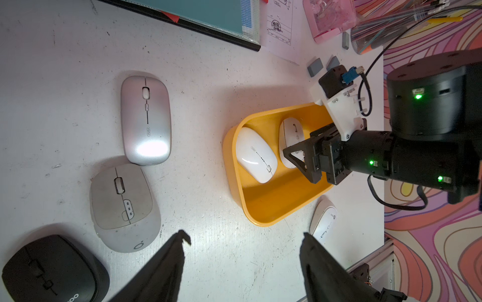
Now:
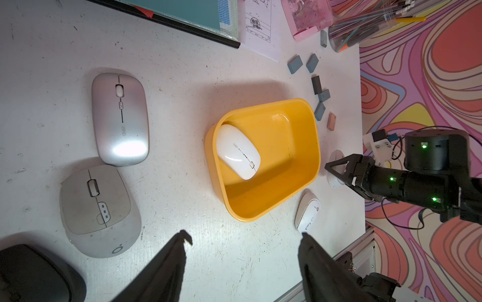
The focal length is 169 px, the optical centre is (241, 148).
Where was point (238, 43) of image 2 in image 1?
[258, 46]
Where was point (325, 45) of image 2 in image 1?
[347, 47]
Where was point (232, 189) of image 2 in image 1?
[249, 192]
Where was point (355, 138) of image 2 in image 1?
hidden
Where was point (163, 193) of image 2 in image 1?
[181, 193]
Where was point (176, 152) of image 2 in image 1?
[195, 154]
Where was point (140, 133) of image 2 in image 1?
[163, 134]
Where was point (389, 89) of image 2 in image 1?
hidden
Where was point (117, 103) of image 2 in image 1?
[143, 105]
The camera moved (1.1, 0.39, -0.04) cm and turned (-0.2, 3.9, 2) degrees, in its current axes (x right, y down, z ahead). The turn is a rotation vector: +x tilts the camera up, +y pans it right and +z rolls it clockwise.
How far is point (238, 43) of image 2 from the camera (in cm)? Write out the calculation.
Same point in image 1: (258, 46)
Lens distortion: small, but non-square pixels can throw off triangulation
Depth by eye: about 31.8 cm
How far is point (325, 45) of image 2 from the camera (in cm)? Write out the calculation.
Same point in image 1: (347, 47)
Lens distortion: small, but non-square pixels can throw off triangulation
Depth by eye: about 48.4 cm
